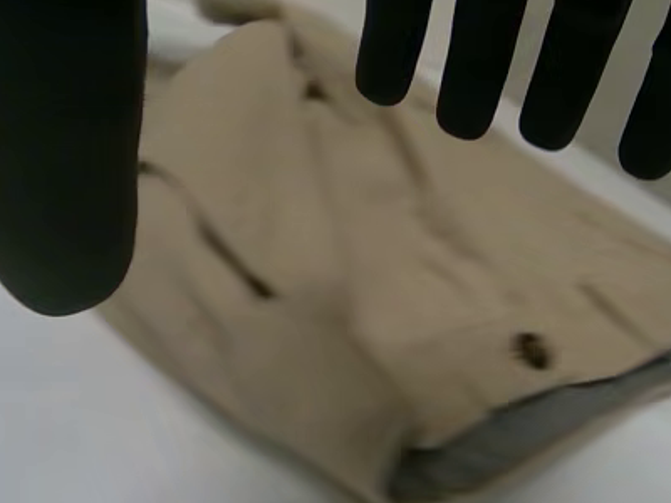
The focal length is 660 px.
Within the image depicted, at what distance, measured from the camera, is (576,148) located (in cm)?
74.0

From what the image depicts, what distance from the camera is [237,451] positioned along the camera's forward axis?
0.755 ft

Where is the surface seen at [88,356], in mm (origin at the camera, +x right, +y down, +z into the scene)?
(-92, 39, 256)

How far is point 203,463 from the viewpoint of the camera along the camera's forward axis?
0.223m

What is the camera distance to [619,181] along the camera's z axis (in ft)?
2.212

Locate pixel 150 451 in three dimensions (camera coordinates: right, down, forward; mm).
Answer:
(-61, 67, 224)

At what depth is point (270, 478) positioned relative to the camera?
0.223 m

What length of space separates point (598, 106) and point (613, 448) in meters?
0.562

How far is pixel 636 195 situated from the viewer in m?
0.647

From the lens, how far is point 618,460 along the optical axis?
0.264 m

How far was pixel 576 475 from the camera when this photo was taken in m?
0.251

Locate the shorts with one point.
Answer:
[401,319]

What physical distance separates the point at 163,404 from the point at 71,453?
1.37 inches

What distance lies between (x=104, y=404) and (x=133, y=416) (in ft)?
0.038
